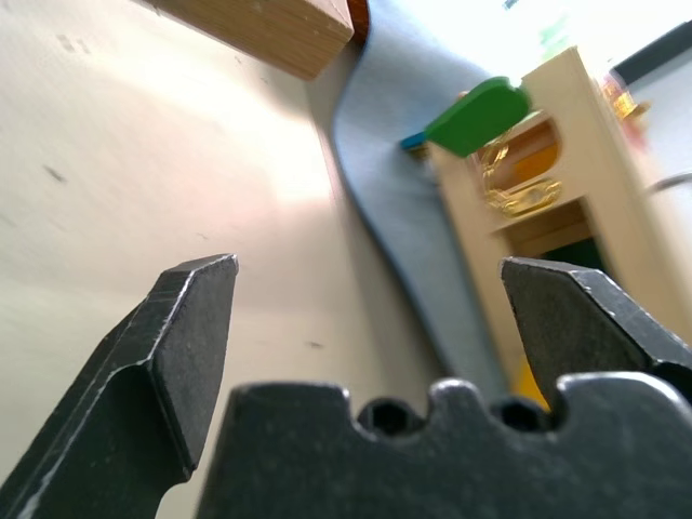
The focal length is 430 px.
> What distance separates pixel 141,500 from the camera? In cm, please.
6.2 cm from the camera.
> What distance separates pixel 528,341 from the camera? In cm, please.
9.3 cm from the camera.
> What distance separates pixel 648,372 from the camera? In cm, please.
6.0 cm from the camera.
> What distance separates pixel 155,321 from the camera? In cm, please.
6.6 cm from the camera.
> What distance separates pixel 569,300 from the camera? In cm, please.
7.6 cm from the camera.
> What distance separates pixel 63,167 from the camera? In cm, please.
15.2 cm from the camera.
